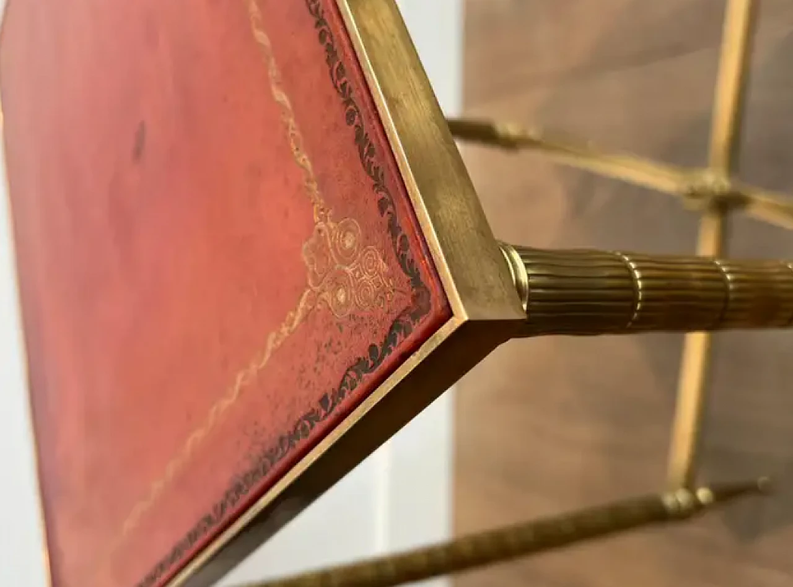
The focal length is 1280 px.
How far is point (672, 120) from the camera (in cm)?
69.5
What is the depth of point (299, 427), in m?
0.40
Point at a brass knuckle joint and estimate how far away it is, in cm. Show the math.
Position in the image: (712, 193)
Opposite edges: (681, 189), (748, 198)
Span in pixels = √((748 − 681)² + (198 − 189)²) = 68 px
True span ≈ 3.2 cm
Depth = focal length × true span / span in pixels = 1280 × 3.2 / 68 = 60.2 cm
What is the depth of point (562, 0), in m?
0.76
